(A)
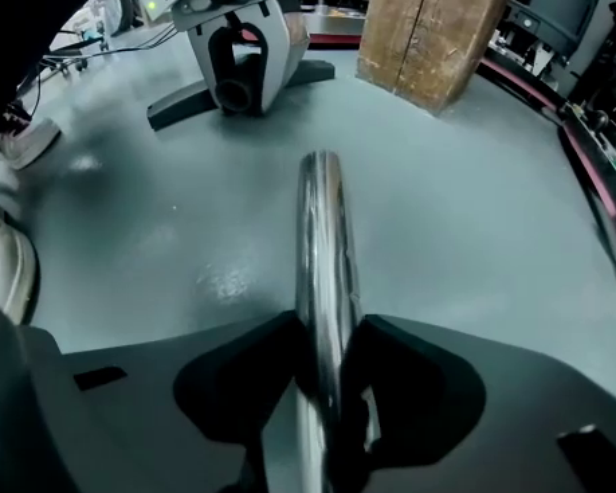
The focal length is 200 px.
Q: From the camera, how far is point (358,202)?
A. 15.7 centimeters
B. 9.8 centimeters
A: A
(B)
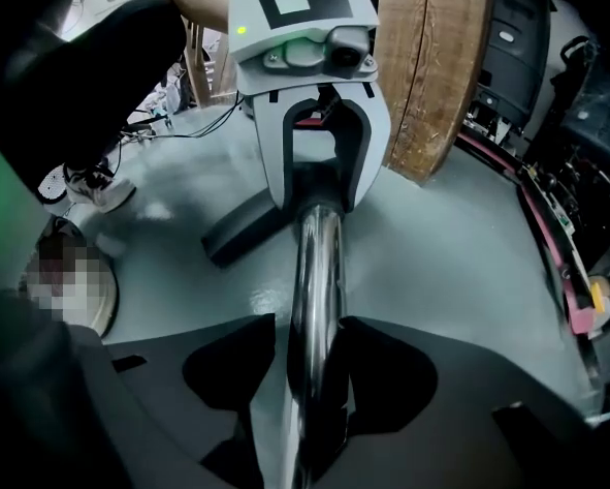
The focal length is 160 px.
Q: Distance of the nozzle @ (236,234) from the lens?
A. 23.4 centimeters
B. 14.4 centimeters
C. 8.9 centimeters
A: B
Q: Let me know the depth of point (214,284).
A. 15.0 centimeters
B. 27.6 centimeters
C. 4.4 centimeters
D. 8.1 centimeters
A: A
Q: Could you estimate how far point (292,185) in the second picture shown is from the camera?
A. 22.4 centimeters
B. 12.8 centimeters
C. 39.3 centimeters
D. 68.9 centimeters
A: B
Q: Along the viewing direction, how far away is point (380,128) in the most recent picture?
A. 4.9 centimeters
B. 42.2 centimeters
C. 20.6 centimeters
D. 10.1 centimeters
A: D
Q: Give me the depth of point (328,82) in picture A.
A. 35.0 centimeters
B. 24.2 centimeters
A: B
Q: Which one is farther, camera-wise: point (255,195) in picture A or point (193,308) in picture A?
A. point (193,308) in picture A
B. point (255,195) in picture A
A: B
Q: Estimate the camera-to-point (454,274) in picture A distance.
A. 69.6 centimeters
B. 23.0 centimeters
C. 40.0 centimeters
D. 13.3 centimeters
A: D
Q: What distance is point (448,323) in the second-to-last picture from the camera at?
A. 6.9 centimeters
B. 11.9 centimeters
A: B
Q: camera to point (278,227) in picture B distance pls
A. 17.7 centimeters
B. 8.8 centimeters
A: A
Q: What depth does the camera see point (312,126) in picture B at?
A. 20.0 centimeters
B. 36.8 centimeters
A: B
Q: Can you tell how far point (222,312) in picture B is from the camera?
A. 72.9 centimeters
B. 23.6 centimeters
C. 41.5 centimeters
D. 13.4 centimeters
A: D
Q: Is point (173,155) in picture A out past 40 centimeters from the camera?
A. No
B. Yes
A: A
